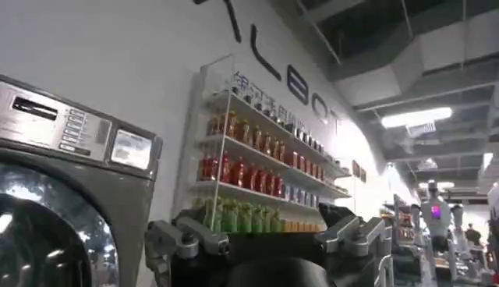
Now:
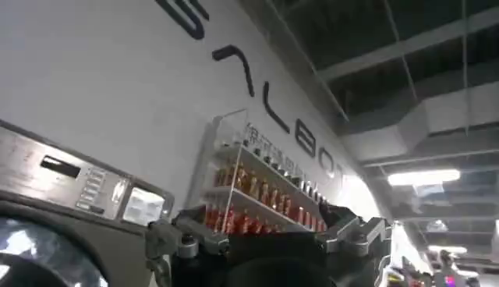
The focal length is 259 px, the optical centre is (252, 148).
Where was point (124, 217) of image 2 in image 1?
[112, 159]
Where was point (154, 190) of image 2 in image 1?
[142, 133]
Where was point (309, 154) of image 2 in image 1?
[302, 100]
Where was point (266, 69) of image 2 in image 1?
[253, 12]
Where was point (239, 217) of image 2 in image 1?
[234, 164]
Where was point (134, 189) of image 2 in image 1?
[119, 131]
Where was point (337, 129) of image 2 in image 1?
[330, 73]
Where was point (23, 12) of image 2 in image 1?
out of view
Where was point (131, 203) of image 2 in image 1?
[118, 145]
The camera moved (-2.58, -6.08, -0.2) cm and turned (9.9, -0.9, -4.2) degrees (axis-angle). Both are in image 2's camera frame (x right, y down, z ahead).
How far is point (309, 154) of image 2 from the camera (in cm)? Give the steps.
Match in image 1: (302, 100)
Lens distortion: small
Corrected for the turn = (302, 100) rotated by (-9.9, 0.9, 4.2) degrees = (307, 149)
Disparity in y = 149 - 154 = -5 px, too small to triangulate
Estimated depth ~ 359.7 cm
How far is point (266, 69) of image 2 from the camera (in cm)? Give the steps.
Match in image 1: (253, 12)
Lens distortion: small
Corrected for the turn = (253, 12) rotated by (-9.9, 0.9, 4.2) degrees = (265, 65)
Disparity in y = 65 - 69 = -4 px, too small to triangulate
Estimated depth ~ 307.2 cm
